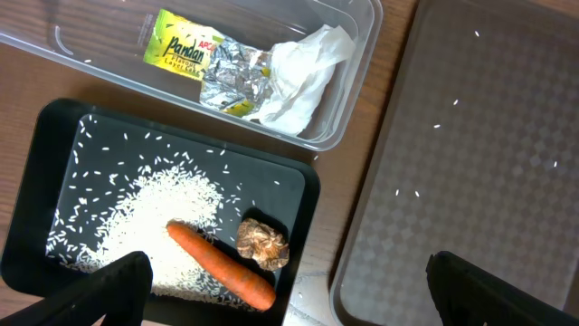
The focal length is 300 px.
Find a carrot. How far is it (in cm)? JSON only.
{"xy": [222, 263], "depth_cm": 30.4}
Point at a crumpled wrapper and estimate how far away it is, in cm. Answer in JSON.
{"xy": [213, 67], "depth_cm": 29.3}
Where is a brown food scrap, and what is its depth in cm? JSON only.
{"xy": [262, 244], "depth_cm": 30.4}
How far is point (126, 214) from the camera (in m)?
0.313
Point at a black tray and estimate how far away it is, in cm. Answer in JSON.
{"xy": [54, 136], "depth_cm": 28.8}
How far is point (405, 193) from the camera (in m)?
0.332
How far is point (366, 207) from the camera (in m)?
0.330
